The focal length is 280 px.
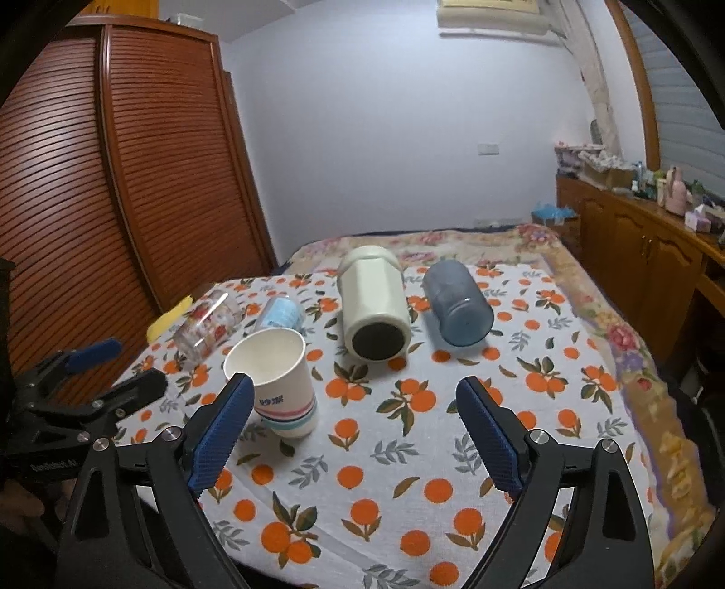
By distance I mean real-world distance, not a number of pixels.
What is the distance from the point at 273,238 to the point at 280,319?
7.827ft

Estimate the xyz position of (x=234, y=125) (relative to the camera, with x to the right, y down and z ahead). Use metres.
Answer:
(-0.625, -0.905, 1.134)

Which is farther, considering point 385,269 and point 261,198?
point 261,198

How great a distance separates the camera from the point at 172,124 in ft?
2.524

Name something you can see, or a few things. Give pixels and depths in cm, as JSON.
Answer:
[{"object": "cream bottle", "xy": [374, 308], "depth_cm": 27.0}, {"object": "paper cup", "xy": [277, 381], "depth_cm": 18.7}]

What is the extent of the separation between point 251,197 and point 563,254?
1526 millimetres

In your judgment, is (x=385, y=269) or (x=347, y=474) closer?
(x=347, y=474)

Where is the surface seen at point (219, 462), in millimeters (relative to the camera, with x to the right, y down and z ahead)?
(-45, 54, 74)

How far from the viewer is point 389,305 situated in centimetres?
27.4

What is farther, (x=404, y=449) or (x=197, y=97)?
(x=197, y=97)

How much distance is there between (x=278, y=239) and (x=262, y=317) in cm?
235.2

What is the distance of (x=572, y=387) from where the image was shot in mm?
203

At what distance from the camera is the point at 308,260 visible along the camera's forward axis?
133.8 centimetres

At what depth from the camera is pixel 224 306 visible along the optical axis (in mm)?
382

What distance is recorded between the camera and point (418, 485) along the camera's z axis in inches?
6.74

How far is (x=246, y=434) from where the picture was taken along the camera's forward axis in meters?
0.236

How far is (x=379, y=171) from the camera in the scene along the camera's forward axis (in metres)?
2.008

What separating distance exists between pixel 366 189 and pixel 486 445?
7.355 ft
